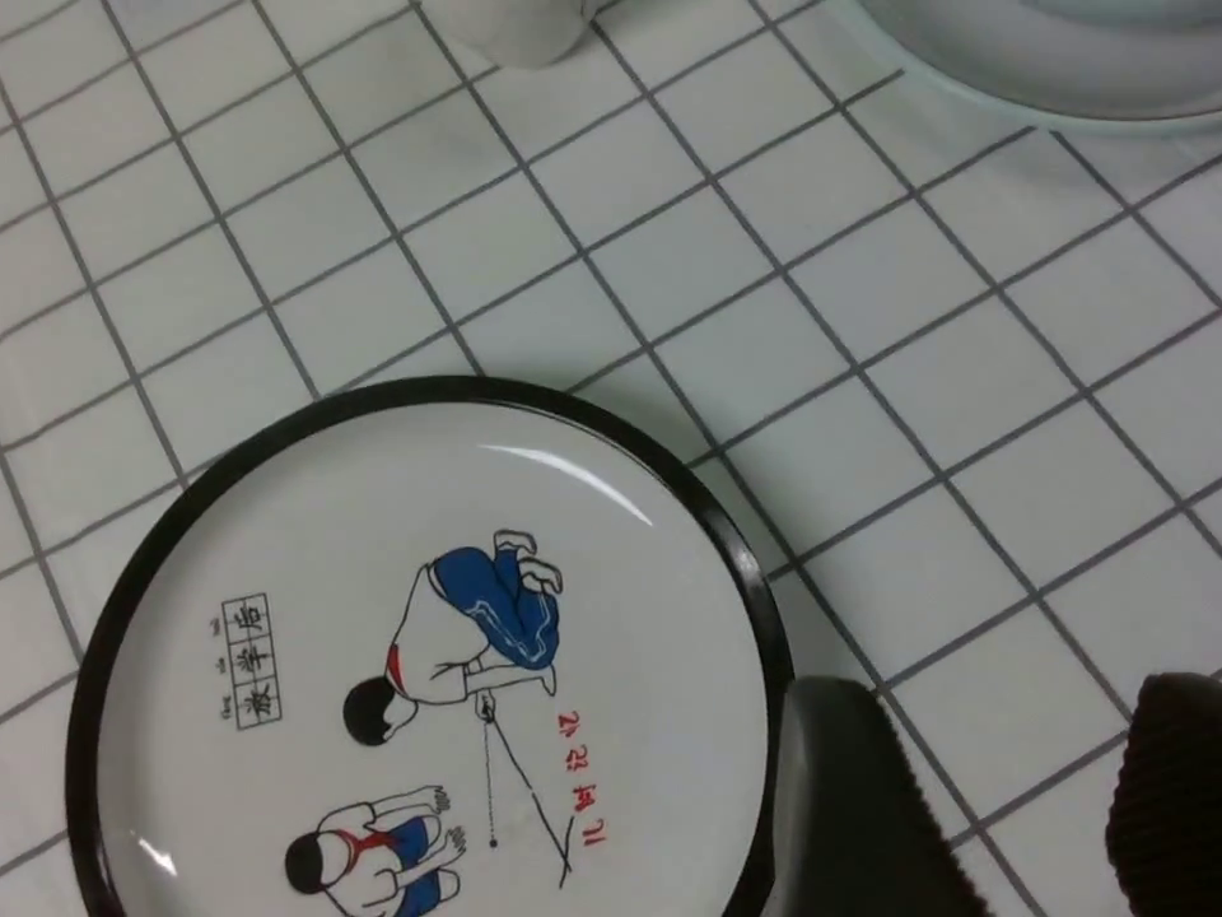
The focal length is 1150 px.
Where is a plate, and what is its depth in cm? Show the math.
Position in the image: (439, 666)
Edges: (89, 646), (786, 646)
Apparent size = 786 - 89 = 697 px
Actual size: about 19.1 cm
Distance = focal length * actual size / apparent size = 1150 * 19.1 / 697 = 31.5 cm
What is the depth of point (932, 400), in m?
0.34
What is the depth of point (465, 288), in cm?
37.1
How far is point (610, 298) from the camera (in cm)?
36.3
